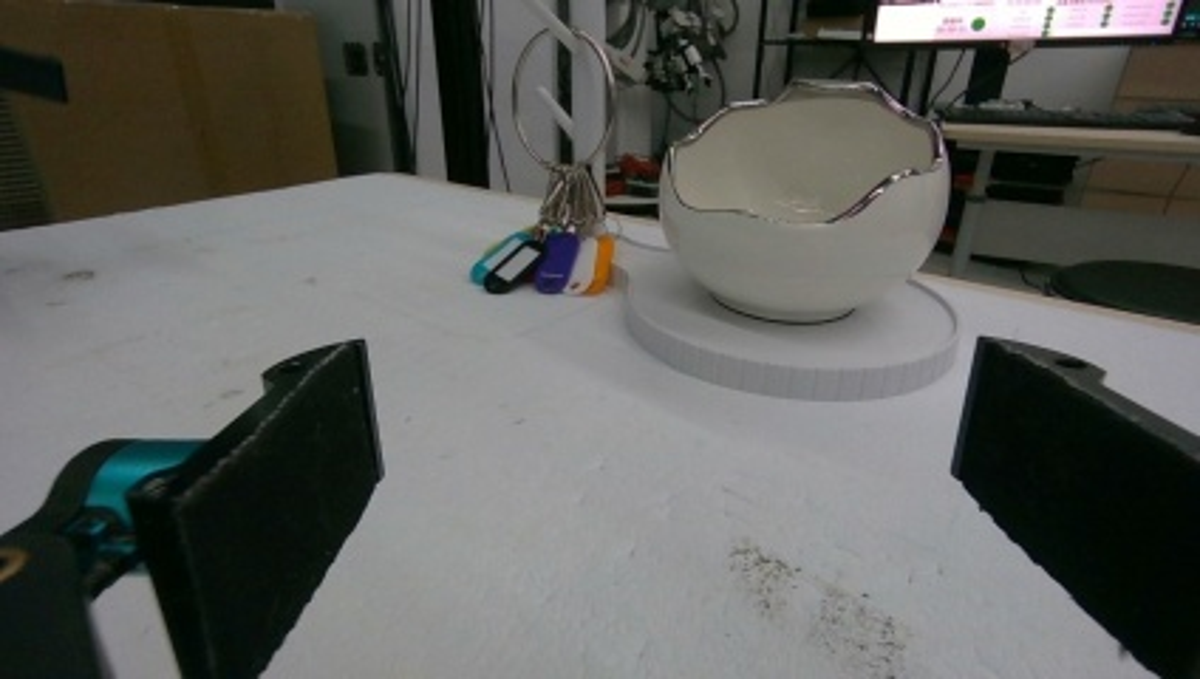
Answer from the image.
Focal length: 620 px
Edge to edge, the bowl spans 12 cm.
